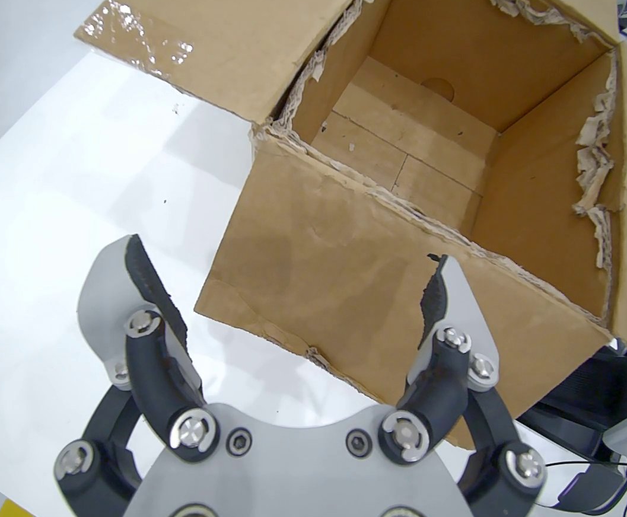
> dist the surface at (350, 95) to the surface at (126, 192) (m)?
0.289m.
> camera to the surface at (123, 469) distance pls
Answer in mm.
67mm.
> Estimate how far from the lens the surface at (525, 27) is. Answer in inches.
10.5in.
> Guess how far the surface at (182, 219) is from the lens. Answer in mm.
280mm.
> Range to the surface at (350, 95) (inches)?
13.9in.
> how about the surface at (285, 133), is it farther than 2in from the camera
Yes.
